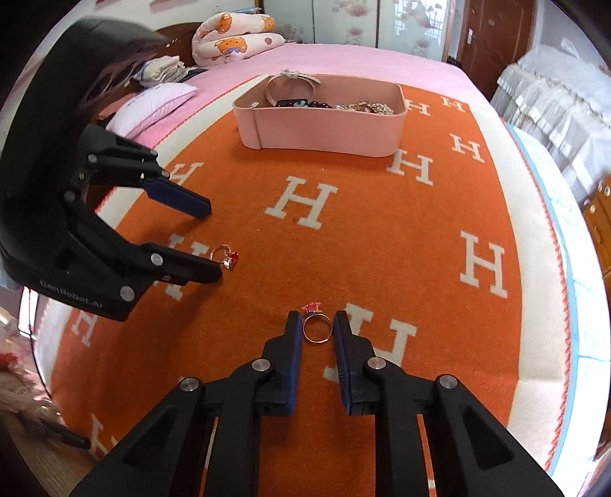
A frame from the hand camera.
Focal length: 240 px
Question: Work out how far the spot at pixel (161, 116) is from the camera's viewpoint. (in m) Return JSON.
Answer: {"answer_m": 0.698}

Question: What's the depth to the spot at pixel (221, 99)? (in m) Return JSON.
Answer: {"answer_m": 0.352}

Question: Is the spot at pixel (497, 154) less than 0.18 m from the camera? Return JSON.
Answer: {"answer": false}

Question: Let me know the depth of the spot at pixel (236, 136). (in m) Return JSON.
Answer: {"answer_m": 0.257}

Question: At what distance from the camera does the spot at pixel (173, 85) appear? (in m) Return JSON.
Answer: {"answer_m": 0.692}

